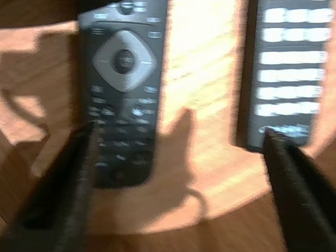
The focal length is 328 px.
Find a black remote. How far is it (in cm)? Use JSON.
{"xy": [123, 86], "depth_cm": 18.2}
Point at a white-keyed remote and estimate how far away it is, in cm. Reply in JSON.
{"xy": [287, 56], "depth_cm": 19.3}
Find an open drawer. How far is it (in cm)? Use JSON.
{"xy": [208, 50], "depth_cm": 20.5}
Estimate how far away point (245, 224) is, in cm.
23.3
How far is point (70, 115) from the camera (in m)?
0.202
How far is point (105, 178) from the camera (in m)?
0.201
